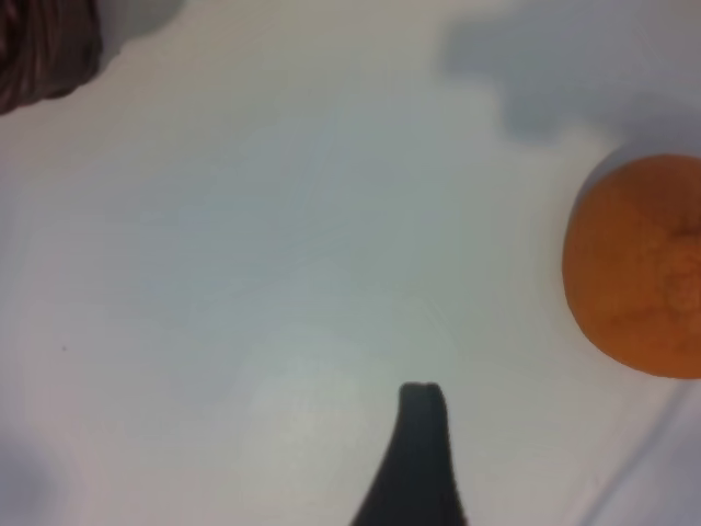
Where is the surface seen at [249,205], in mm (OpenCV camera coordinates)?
(-45, -20, 241)

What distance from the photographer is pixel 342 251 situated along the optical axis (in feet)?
0.787

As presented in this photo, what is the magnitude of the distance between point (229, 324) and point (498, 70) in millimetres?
157

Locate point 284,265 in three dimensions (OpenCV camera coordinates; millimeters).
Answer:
(-30, 6, 243)

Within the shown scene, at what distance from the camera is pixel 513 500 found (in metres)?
0.248

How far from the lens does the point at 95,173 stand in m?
0.253

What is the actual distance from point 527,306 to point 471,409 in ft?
0.167

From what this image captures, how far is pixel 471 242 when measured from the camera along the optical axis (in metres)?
0.236

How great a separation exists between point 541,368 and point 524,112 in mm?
107

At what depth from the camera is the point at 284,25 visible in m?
0.241

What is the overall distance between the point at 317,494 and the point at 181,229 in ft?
0.434

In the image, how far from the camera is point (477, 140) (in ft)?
0.759

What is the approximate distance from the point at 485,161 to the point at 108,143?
0.165m

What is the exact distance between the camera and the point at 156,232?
245 millimetres

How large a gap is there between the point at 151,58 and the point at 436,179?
0.135 metres

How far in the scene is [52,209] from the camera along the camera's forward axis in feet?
0.838

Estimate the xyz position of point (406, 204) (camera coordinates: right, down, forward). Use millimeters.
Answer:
(22, -20, 236)

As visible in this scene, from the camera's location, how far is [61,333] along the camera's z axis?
0.825 ft
